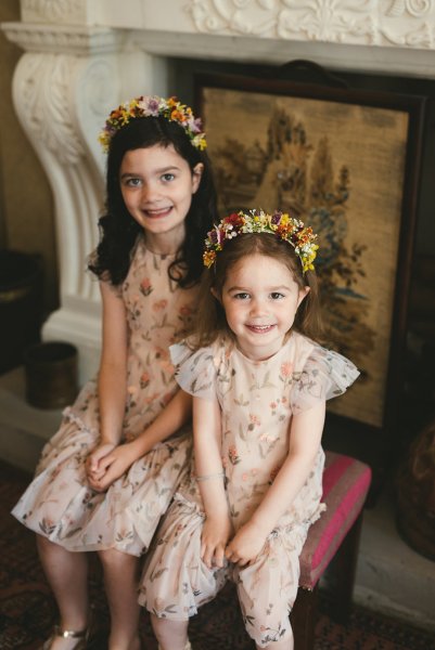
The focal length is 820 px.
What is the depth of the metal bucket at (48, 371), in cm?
247.5
